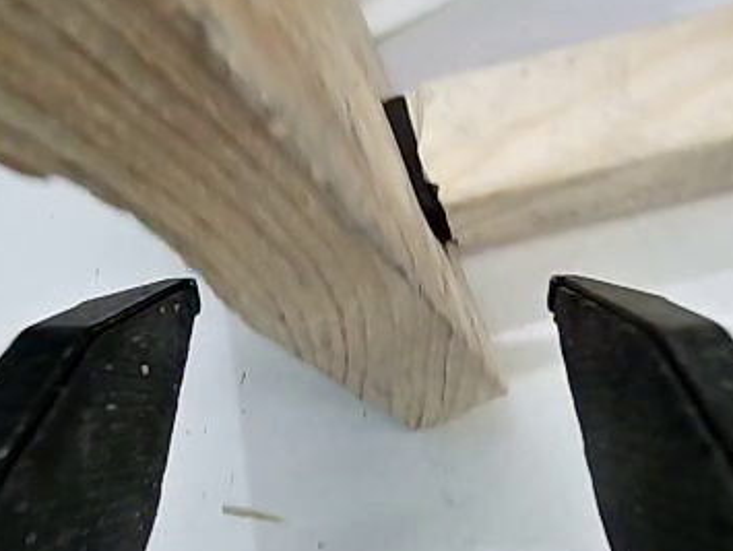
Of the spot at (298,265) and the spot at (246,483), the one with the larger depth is the spot at (246,483).
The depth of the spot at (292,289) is 9.2 cm.
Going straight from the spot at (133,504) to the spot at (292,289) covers 3.4 cm.
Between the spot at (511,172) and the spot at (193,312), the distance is 6.6 cm.
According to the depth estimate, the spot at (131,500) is 7.9 cm from the camera.
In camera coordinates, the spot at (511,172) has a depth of 12.2 cm.
